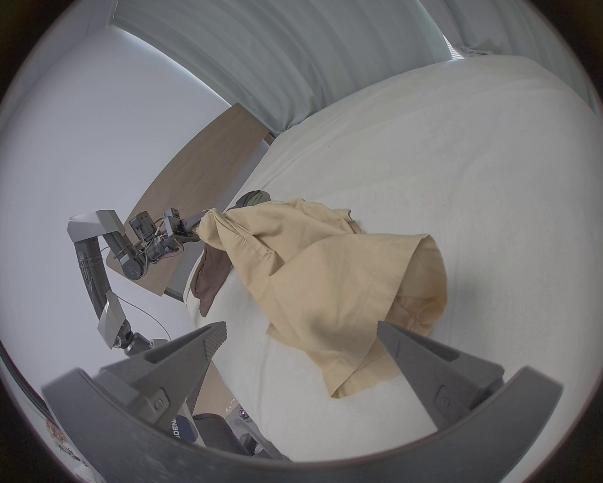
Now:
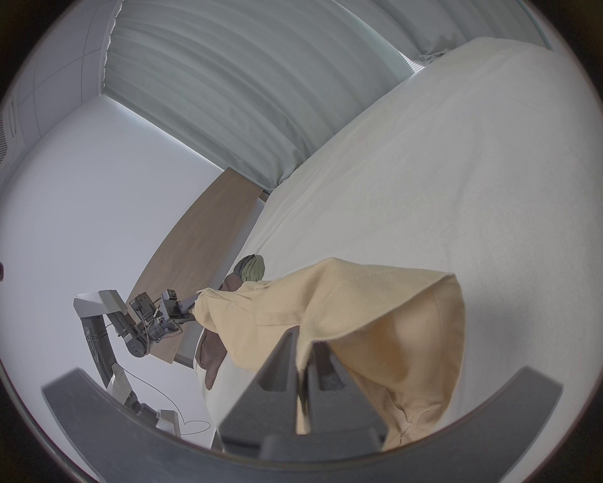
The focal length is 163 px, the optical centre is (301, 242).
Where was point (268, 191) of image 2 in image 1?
[274, 134]
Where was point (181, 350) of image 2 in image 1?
[171, 283]
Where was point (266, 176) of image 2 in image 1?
[275, 118]
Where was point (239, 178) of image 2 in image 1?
[246, 115]
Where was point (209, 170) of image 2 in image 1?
[215, 103]
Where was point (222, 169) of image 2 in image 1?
[230, 104]
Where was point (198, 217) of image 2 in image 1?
[199, 150]
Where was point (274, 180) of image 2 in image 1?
[283, 123]
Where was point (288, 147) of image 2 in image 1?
[305, 92]
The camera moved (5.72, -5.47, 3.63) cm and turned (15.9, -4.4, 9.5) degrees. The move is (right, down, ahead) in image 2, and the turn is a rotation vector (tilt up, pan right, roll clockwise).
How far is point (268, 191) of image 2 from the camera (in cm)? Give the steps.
Same point in image 1: (274, 134)
Lens distortion: too large to triangulate
Depth ≈ 146.9 cm
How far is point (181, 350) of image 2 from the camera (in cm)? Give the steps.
Same point in image 1: (171, 283)
Lens distortion: too large to triangulate
Depth ≈ 70.3 cm
